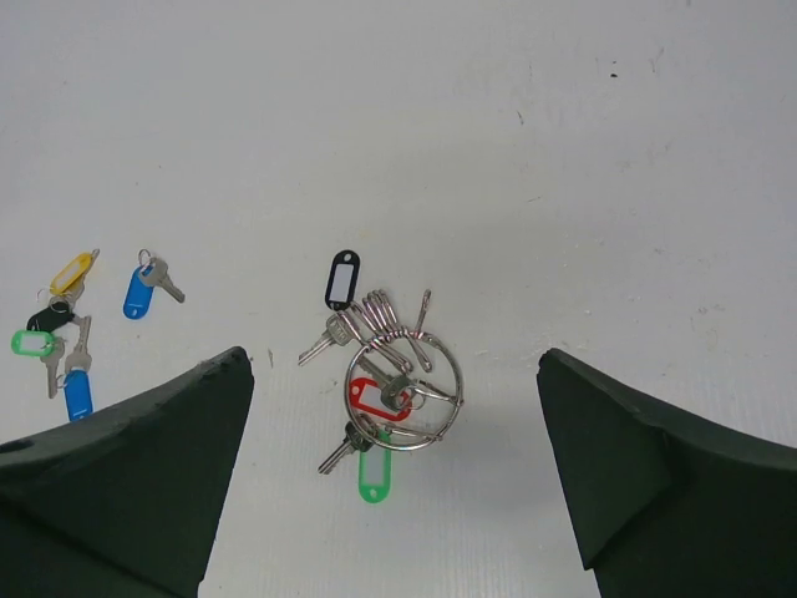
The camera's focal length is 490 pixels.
### Which horizontal direction in the image must a gripper holding the green-capped key located at x=34, y=343 go to deliver it to the red-capped key located at x=364, y=391, left or right?
right

### If this image were projected onto a thin translucent screen, which side of the silver key located at x=158, y=277 would the green-capped key located at x=34, y=343 seem to be on, left or right, to someone standing beside the projector?
left

### Suppose the photo is turned upside down. Does the red-capped key located at x=364, y=391 end up nearer the top than the silver key located at x=158, y=277?
yes

### Moving the silver key located at x=158, y=277 the least distance sideways to touch a side border, which border, right or left, would it touch?
left

